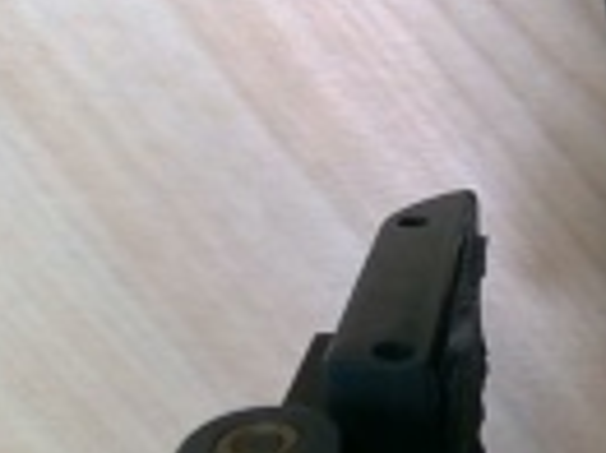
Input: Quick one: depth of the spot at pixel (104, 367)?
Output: 0.149 m.
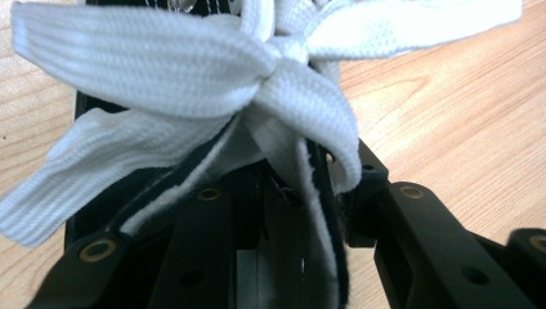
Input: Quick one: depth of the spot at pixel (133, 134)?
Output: 0.075 m.
